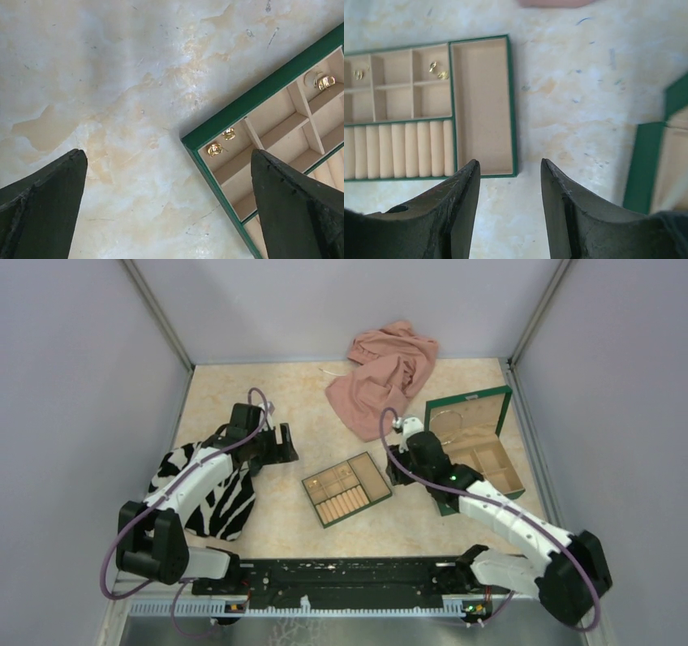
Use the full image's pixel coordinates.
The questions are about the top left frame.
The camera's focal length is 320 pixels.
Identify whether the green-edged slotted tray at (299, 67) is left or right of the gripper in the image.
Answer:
right
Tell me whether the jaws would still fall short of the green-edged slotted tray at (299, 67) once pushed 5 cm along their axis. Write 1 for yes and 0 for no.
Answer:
1
